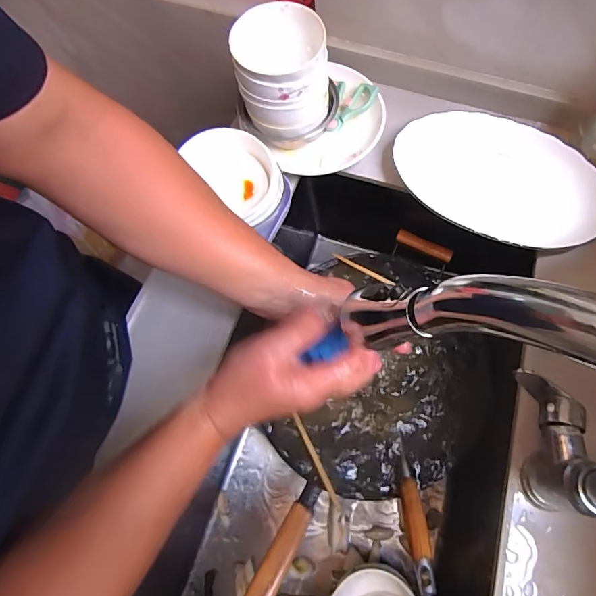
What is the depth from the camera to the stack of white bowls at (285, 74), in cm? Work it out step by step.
Opposite edges: (278, 1), (278, 146)
True size parallel to the image plane ≈ 18.5 cm
Size in the image = 146 - 1 = 145 px
Focal length ≈ 420 px
Depth = focal length * true size / size in the image = 420 * 18.5 / 145 = 53.6 cm
